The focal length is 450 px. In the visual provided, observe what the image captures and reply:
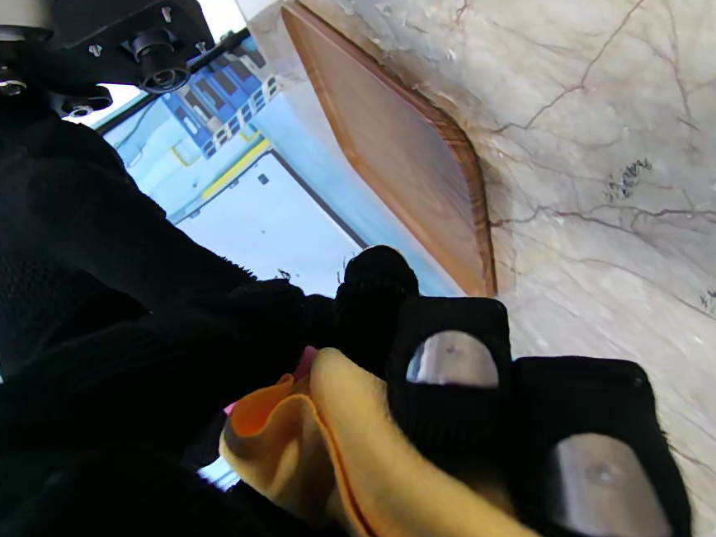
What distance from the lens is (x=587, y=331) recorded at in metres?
0.294

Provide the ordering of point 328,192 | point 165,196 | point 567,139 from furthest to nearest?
point 165,196
point 328,192
point 567,139

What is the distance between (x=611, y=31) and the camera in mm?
149

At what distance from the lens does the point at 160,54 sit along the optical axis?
165 mm

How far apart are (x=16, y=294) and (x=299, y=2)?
1.314 ft

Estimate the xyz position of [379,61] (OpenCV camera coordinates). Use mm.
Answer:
(16, -151, 338)

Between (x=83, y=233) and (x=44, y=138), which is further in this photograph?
(x=44, y=138)

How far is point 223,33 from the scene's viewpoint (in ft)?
3.311

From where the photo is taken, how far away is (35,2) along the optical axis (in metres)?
0.152

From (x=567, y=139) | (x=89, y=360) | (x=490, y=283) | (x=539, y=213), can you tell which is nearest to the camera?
(x=89, y=360)

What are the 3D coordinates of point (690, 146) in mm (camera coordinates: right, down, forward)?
(106, -39, 146)

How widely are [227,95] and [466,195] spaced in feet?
2.606

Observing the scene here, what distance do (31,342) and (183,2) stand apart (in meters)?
0.123

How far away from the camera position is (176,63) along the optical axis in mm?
170

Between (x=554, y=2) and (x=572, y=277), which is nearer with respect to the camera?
(x=554, y=2)

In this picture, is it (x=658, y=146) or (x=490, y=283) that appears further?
(x=490, y=283)

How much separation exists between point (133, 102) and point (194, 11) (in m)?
0.991

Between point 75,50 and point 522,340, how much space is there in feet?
1.332

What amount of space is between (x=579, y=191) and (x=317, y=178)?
2.094 ft

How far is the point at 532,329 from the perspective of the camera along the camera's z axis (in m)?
0.391

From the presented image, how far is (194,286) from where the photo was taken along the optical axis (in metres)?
0.118

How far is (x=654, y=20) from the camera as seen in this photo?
13.3 centimetres

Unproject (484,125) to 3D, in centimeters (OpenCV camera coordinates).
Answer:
(7.1, -8.0, 25.9)
